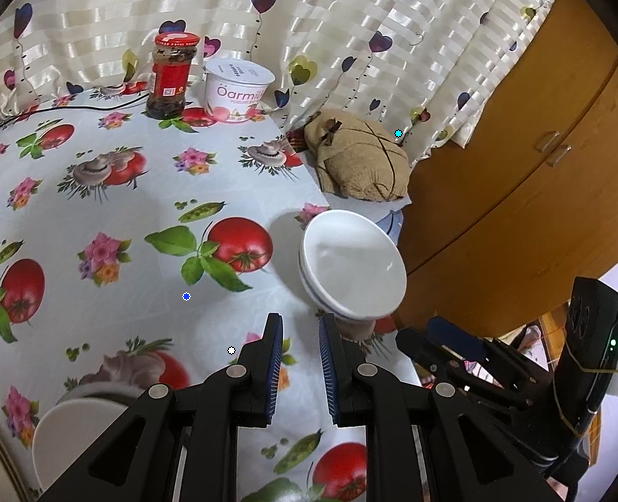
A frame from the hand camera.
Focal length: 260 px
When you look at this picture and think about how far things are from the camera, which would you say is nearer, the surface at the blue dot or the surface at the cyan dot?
the surface at the blue dot
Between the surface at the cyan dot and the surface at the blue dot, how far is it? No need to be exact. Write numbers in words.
eighty-one centimetres
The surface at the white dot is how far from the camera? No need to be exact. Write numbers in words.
twenty centimetres
